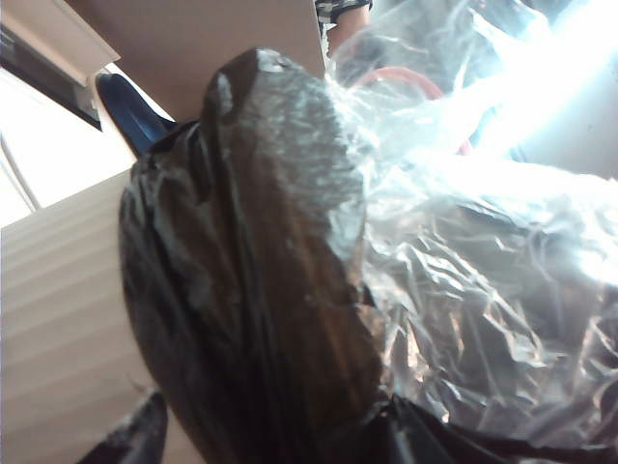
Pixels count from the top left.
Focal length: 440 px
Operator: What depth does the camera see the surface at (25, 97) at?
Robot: Approximately 46.1 centimetres.
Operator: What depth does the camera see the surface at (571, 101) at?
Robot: Approximately 309.5 centimetres.
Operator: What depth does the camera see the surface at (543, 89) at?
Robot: Approximately 318.8 centimetres.
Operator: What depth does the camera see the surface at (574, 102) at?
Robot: Approximately 305.9 centimetres.
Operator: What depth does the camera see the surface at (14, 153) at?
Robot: Approximately 41.3 centimetres.
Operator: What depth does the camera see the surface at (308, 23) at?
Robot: Approximately 73.1 centimetres.
